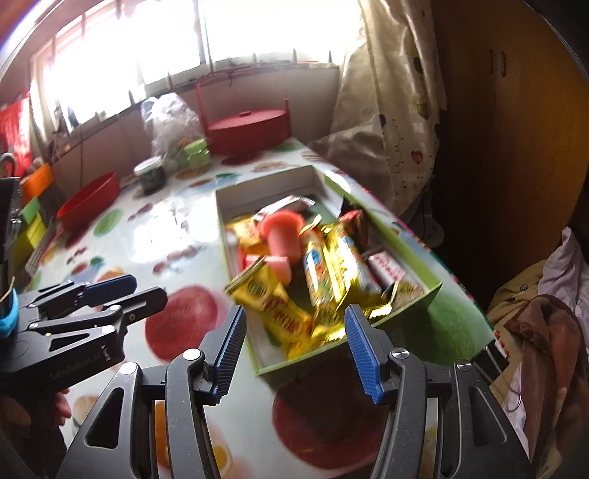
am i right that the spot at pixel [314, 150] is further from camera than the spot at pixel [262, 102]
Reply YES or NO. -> YES
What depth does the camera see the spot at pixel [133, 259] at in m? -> 0.259
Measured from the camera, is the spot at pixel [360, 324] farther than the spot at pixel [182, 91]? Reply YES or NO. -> NO
